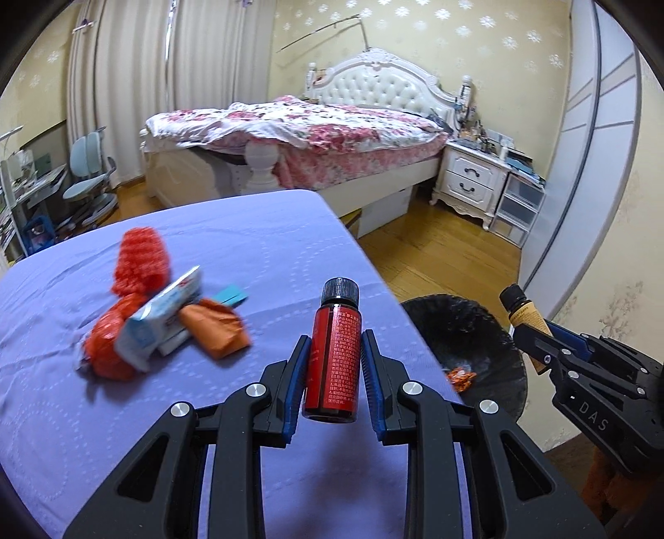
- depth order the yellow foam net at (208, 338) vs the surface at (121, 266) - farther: Yellow foam net not visible.
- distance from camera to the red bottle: 10.1 cm.
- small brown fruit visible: No.
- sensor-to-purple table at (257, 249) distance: 27.5 cm.
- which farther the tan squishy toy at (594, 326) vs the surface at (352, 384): Not found.
